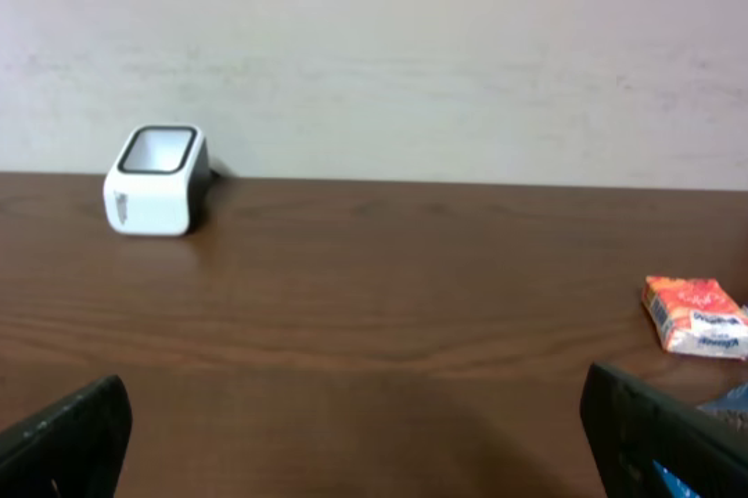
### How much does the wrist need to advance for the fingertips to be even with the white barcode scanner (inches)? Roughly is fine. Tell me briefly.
15 in in the pointing direction.

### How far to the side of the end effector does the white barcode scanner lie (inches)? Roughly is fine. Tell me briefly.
Estimate: 8 in to the left.

